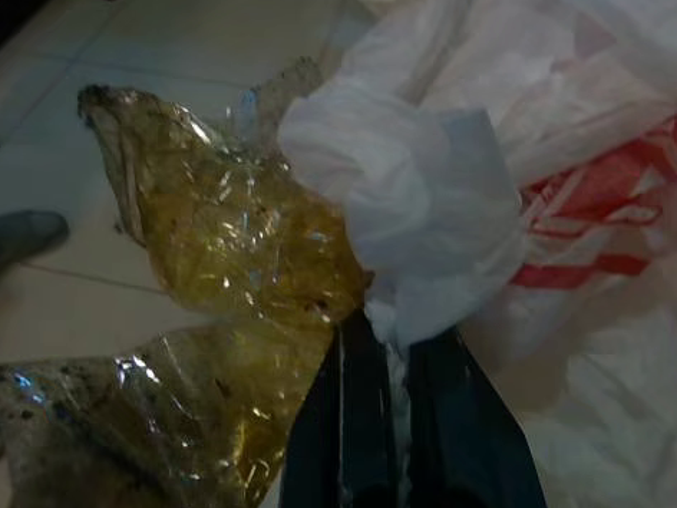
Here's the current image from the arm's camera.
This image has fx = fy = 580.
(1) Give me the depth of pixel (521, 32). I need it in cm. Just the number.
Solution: 11.1
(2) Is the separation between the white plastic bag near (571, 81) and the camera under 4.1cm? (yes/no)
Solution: No
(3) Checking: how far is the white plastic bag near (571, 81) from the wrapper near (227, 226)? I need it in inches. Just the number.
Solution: 2.7
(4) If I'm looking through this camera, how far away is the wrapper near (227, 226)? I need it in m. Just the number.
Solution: 0.116
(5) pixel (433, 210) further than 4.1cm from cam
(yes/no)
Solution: Yes
